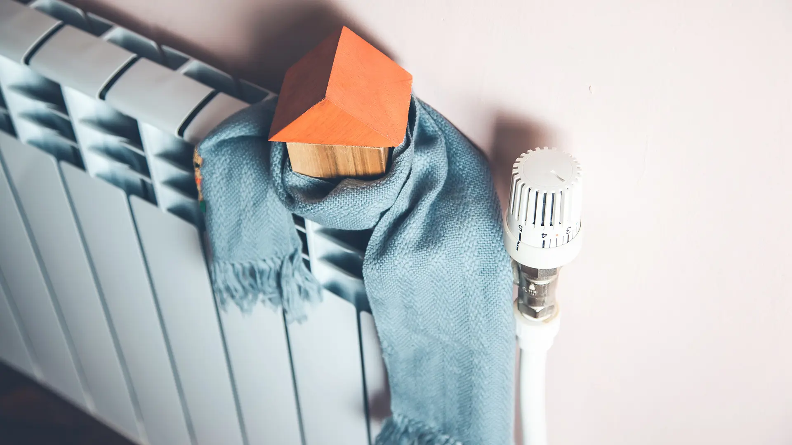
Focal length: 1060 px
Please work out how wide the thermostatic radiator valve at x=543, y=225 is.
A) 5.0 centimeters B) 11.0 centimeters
A
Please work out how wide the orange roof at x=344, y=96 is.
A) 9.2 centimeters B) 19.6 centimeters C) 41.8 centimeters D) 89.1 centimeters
A
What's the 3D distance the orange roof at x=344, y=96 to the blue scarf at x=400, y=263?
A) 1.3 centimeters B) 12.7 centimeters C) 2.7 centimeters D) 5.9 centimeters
B
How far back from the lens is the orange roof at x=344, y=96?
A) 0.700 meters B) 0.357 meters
A
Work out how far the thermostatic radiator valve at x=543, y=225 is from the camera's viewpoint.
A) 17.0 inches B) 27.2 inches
B
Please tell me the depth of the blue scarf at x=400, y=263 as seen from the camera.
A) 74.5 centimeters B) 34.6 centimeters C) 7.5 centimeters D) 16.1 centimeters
A
